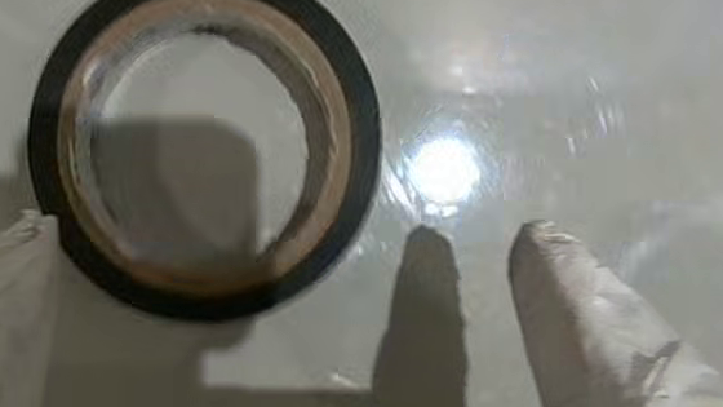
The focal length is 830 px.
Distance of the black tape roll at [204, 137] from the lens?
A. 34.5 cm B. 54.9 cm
A. 34.5 cm
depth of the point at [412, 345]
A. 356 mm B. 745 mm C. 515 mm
A. 356 mm
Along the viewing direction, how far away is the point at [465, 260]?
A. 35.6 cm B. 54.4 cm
A. 35.6 cm
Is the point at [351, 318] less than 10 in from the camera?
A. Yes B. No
B. No
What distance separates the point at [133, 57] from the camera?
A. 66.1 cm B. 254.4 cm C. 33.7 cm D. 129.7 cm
C. 33.7 cm
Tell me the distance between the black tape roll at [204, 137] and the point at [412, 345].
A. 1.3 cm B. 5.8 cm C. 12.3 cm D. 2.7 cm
C. 12.3 cm
